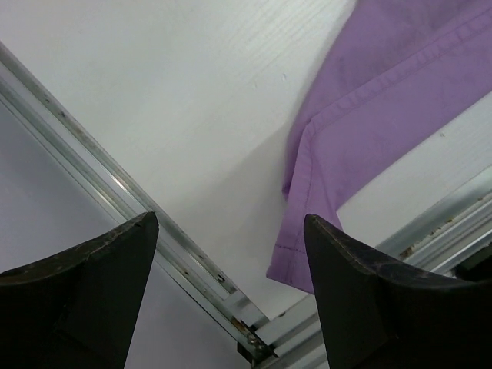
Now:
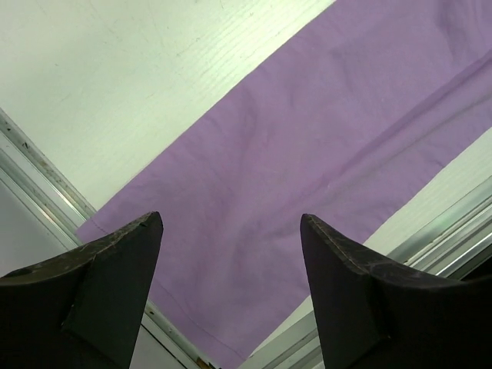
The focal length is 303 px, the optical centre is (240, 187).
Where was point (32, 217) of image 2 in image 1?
[75, 184]
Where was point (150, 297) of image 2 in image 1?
[184, 260]
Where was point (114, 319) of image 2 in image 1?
on the gripper
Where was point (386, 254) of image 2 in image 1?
[424, 212]
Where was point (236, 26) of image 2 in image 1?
out of view
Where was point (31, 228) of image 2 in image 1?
[74, 193]
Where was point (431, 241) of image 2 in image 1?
[480, 199]
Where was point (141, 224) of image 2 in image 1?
on the gripper
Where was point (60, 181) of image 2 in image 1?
[95, 147]
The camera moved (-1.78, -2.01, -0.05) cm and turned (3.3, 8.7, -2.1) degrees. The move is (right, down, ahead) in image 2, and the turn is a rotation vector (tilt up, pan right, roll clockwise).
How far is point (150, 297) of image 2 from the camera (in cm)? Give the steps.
In image 1: (184, 260)
Lens distortion: small
Without the rotation = (184, 260) rotated by (-3.3, -8.7, 2.1) degrees = (130, 279)
Parallax in x = 130 - 150 = -20 px
Pixels from centre = 130 - 240 = -110 px
Depth = (focal length * move right - pixels from centre * move ahead) / parallax = (303 * (-1.78) - (-110) * (-0.05)) / (-20) = (-539.34 - 5.5) / (-20) = -544.84 / (-20) = 27.2 cm
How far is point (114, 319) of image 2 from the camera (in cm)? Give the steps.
In image 1: it moves with the camera, so can't triangulate
Depth ≈ 9.9 cm
